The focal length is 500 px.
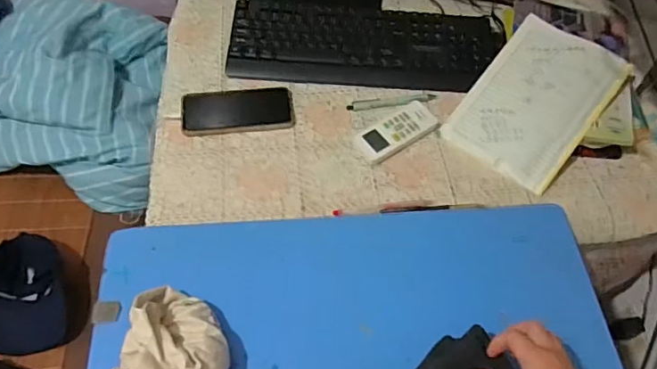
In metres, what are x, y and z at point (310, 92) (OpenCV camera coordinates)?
(-0.028, -0.146, 0.810)

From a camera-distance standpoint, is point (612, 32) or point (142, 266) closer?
point (142, 266)

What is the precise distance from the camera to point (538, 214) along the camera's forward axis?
0.69 metres

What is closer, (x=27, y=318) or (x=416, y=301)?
(x=416, y=301)

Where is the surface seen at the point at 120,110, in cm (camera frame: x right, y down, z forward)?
(-42.6, -15.0, 105.8)

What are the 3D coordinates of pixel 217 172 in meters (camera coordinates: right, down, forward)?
(-0.158, -0.017, 0.727)

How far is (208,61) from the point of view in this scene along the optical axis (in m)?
0.84

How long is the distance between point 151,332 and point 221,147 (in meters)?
0.32

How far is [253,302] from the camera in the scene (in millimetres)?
607

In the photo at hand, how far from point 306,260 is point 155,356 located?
22.3 centimetres

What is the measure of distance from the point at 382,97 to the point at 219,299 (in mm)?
401

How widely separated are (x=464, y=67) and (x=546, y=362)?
516 millimetres

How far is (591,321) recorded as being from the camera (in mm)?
583

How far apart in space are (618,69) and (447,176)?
0.31 meters

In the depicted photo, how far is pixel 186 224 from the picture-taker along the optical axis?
26.51 inches

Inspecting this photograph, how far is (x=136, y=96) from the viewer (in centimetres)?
109.9

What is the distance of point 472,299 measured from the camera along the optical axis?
0.62 meters

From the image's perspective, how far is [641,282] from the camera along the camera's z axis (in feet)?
3.00

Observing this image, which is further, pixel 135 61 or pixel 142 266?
pixel 135 61

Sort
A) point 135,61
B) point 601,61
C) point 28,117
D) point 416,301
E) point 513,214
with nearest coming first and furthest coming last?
point 416,301
point 513,214
point 601,61
point 28,117
point 135,61

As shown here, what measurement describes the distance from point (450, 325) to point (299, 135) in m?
0.35

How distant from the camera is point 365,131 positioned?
2.458 feet

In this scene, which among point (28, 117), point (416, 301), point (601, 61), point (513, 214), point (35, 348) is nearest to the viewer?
point (416, 301)
